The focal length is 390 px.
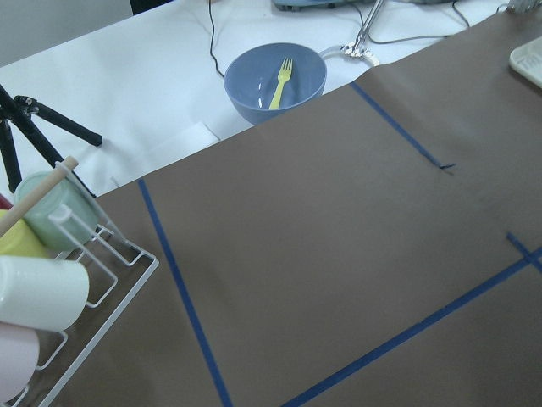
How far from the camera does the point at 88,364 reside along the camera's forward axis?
470 mm

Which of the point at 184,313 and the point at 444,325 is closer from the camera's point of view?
the point at 444,325

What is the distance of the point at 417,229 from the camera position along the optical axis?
52.4cm

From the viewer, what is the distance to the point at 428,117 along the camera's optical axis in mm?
633

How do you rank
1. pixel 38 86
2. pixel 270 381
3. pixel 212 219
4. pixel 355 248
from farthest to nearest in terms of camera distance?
1. pixel 38 86
2. pixel 212 219
3. pixel 355 248
4. pixel 270 381

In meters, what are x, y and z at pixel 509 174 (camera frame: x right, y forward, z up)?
(0.337, 0.558, 0.045)

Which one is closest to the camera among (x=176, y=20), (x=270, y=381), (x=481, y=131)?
(x=270, y=381)

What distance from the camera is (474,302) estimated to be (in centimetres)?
46.3

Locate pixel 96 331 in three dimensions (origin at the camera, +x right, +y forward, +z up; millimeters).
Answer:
(-219, 491, -157)

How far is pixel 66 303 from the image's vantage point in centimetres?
40.5

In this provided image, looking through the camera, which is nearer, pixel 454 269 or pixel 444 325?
pixel 444 325

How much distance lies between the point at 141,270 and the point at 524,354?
0.467m

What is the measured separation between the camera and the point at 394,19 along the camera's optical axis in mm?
952

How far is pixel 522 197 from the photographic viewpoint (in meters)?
0.535

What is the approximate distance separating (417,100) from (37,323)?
2.028 feet

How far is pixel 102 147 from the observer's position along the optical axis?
0.817 m

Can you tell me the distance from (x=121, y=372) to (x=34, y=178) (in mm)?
243

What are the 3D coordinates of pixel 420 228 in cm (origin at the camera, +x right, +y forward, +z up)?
(19.8, 52.4, -3.0)

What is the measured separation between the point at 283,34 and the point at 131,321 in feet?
2.513

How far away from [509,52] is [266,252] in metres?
0.571

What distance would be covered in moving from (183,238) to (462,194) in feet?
1.294

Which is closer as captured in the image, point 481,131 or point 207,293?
point 207,293

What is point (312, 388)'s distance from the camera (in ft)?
1.410
